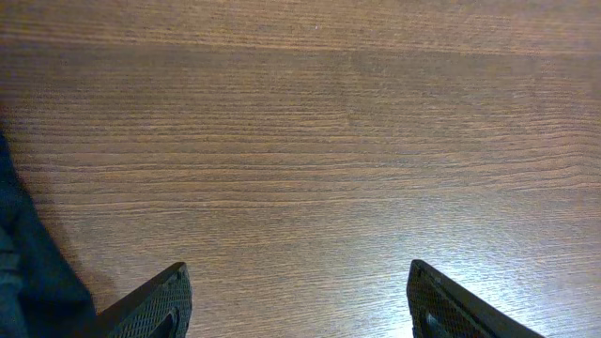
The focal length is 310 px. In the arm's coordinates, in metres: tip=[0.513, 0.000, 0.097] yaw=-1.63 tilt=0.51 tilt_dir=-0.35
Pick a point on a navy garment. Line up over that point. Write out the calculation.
Navy garment: at (47, 306)
Where the gripper would land: (273, 225)
Gap right in the image ≈ -0.127 m
Gap up in the image ≈ -0.044 m
Image right, in the arm's axes = (cos(yaw), sin(yaw)) = (cos(-1.63), sin(-1.63)) = (-0.059, -0.998)
Image up, in the arm's axes = (-sin(yaw), cos(yaw)) = (0.998, -0.059)
Move = gap right * image right + gap up * image up = -0.127 * (-0.059, -0.998) + (-0.044) * (0.998, -0.059) = (-0.036, 0.129) m
Target = tip + move = (0.513, 0.000) + (-0.036, 0.129) = (0.477, 0.129) m
Length of the move = sqrt((-0.036)^2 + 0.129^2) = 0.134 m
Lined up before moving (within 0.02 m)? 0.134 >= 0.02, so no
